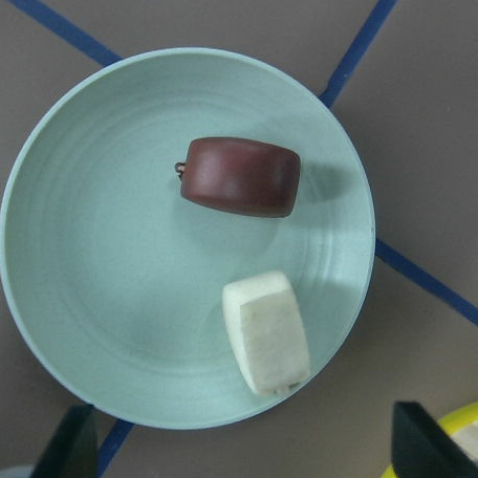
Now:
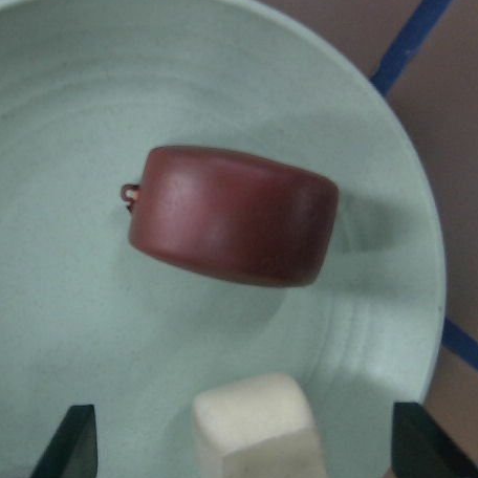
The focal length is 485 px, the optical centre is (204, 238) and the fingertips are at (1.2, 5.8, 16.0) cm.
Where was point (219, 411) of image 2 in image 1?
[237, 286]
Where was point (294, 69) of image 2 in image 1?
[270, 91]
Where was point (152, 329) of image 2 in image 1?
[196, 252]
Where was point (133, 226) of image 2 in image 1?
[182, 185]
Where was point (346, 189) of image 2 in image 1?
[310, 161]
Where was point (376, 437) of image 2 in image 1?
[341, 317]
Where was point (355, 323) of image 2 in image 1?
[324, 248]
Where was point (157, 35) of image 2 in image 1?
[191, 78]
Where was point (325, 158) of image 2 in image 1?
[296, 143]
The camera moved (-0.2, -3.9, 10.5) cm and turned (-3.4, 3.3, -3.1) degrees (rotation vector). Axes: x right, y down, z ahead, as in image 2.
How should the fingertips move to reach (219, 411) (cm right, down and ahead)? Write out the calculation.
Match in image 1: (237, 286)
Lens distortion: small
Without the rotation = (237, 286) rotated by (3.4, -3.3, 3.1) degrees = (207, 258)
Parallax in y = 258 - 411 = -153 px
Pixels from centre = 258 - 238 = 20 px
Depth = (focal length · move down - pixels from centre · move ahead) / parallax = (485 · (-3.9) - 20 · 10.5) / (-153) = (-1891.5 - 210) / (-153) = -2101.5 / (-153) = 13.7 cm
Right of the camera = (x - centre x) · depth / focal length = (219 - 204) · 13.7 / 485 = 0.4 cm
Down from the camera = (y - centre y) · depth / focal length = (411 - 238) · 13.7 / 485 = 4.9 cm
Offset = (right, down, depth) - fingertips = (0.4, 4.9, 13.7) - (1.2, 5.8, 16.0) = (-0.8, -0.9, -2.3) cm
Would the fingertips close on that exact spot? maybe
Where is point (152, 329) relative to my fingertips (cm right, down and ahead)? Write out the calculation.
Match in image 1: (196, 252)
Lens distortion: small
Without the rotation = (196, 252) rotated by (3.4, -3.3, 3.1) degrees = (168, 222)
Parallax in y = 222 - 329 = -107 px
Pixels from centre = 222 - 238 = -16 px
Depth = (focal length · move down - pixels from centre · move ahead) / parallax = (485 · (-3.9) - (-16) · 10.5) / (-107) = (-1891.5 - (-168)) / (-107) = -1723.5 / (-107) = 16.1 cm
Right of the camera = (x - centre x) · depth / focal length = (152 - 204) · 16.1 / 485 = -1.7 cm
Down from the camera = (y - centre y) · depth / focal length = (329 - 238) · 16.1 / 485 = 3.0 cm
Offset = (right, down, depth) - fingertips = (-1.7, 3.0, 16.1) - (1.2, 5.8, 16.0) = (-2.9, -2.8, 0.1) cm
Would the fingertips close on that exact spot? no
